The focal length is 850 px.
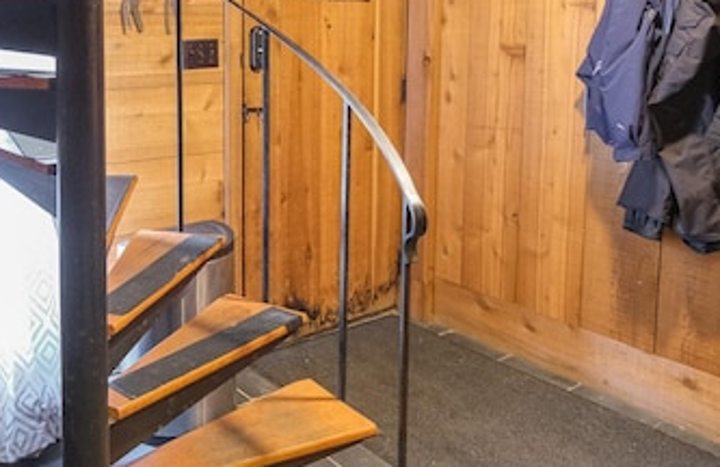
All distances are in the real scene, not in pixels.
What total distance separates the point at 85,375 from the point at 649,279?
212 cm

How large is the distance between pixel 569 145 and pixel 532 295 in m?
0.61

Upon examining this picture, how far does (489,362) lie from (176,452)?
1817 millimetres

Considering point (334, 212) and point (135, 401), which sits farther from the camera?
point (334, 212)

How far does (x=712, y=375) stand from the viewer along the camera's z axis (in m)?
2.96

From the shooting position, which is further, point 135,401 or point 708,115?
point 708,115

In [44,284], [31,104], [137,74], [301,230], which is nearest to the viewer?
[31,104]

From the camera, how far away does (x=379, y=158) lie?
12.6ft

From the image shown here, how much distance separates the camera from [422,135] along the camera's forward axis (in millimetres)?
3780

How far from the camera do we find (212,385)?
199 centimetres

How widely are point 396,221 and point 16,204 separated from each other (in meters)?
1.95

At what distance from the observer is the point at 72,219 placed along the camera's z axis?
165 cm

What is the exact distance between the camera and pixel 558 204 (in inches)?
133

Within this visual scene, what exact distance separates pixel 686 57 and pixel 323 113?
1.41m

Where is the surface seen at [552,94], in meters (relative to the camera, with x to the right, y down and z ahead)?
(0.71, -0.52, 3.37)

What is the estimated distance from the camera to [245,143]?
327 centimetres

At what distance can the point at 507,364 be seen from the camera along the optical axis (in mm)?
3504

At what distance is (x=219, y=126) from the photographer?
3.17 meters

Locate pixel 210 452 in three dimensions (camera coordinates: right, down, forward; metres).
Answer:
(-0.35, 0.52, 1.95)

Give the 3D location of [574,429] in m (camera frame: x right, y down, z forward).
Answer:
(0.72, 0.67, 2.97)

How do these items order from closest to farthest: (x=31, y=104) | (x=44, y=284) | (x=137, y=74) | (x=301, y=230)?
(x=31, y=104) < (x=44, y=284) < (x=137, y=74) < (x=301, y=230)

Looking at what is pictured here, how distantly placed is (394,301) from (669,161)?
5.21ft

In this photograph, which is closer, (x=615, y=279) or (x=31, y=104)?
(x=31, y=104)
